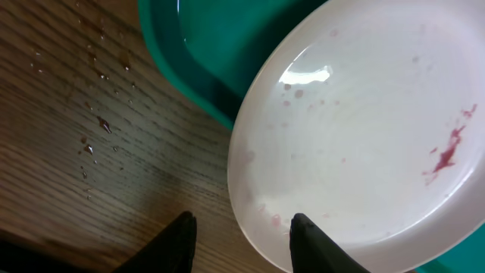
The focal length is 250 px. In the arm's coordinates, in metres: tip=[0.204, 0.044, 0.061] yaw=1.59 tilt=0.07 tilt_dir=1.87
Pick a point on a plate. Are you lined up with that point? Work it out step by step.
Plate: pixel (358, 149)
Going straight down, the gripper lands at: (237, 176)
Offset right in the picture ~ 0.075 m
Offset up in the picture ~ 0.001 m
Picture right, in the arm's axes = (cos(yaw), sin(yaw)) = (cos(1.59), sin(1.59)) = (-0.019, 1.000)
Picture up, in the arm's axes = (-sin(yaw), cos(yaw)) = (-1.000, -0.019)
Move = offset right * picture right + offset up * picture up = 0.075 * (-0.019, 1.000) + 0.001 * (-1.000, -0.019) = (-0.002, 0.075) m
Goal = tip + move = (0.204, 0.044) + (-0.002, 0.075) = (0.202, 0.119) m
Distance to move = sqrt((-0.002)**2 + 0.075**2) = 0.075 m
Lined up (within 0.02 m)? 0.075 >= 0.02, so no
